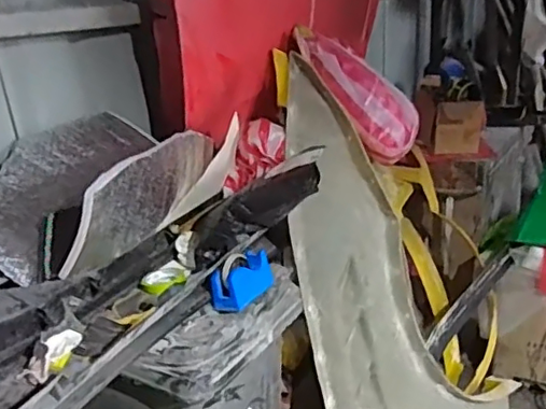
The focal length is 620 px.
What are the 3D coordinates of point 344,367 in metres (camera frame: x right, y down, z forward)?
(0.182, 0.411, 1.525)

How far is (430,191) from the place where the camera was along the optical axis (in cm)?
235.3

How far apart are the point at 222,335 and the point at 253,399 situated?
298mm

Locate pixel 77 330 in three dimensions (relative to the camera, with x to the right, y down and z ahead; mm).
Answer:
(-361, 239, 1190)

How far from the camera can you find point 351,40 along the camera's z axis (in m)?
2.360

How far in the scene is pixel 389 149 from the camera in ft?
6.059

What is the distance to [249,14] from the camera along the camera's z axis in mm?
1706

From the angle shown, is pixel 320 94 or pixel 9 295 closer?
pixel 9 295

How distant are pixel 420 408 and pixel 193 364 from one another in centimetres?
72.3

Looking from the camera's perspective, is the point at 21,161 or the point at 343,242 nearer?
the point at 21,161

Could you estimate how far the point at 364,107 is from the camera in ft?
5.936

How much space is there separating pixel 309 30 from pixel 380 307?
0.917 metres

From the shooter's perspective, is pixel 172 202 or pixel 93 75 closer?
pixel 172 202

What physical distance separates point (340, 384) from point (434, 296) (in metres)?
0.698

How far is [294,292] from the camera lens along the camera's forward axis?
1500 millimetres

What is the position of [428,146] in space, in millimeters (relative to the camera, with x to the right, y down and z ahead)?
(596, -216, 2331)

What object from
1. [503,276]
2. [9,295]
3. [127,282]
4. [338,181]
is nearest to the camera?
[9,295]

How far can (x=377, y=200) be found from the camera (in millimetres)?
1578

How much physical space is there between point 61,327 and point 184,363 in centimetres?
23.4

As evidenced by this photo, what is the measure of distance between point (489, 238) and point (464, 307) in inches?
21.84

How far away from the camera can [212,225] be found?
1.418 m

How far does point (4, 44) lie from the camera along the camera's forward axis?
4.570ft

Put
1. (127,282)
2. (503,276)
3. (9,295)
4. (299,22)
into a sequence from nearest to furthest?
(9,295) < (127,282) < (299,22) < (503,276)
